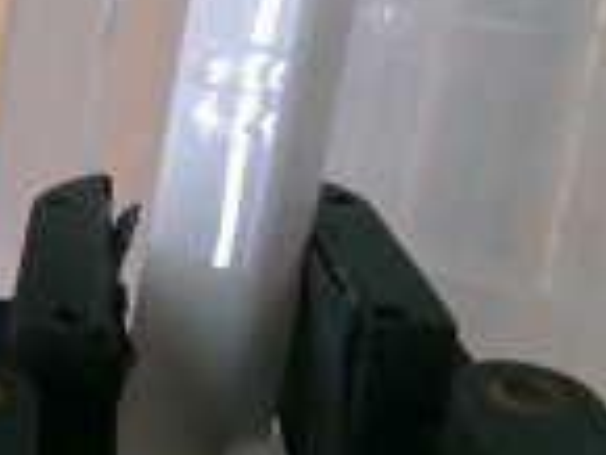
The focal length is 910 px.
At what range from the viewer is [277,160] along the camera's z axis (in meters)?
0.096

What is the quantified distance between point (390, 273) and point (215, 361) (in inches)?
0.85

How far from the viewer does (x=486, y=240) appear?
0.312 m

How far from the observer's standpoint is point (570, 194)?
297mm

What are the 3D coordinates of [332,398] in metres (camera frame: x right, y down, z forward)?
(0.002, 0.016, 0.090)

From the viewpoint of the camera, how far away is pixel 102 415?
8.3 cm

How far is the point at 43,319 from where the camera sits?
8.3 centimetres

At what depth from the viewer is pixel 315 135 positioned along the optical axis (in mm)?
97

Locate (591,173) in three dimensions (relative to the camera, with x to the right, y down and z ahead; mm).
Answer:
(83, -16, 293)

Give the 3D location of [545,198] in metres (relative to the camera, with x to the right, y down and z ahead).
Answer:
(0.072, -0.009, 0.301)

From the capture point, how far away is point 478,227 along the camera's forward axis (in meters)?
0.313

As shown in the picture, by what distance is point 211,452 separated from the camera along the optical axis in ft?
0.332

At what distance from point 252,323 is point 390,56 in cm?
24.5

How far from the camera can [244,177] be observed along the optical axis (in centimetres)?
9.6
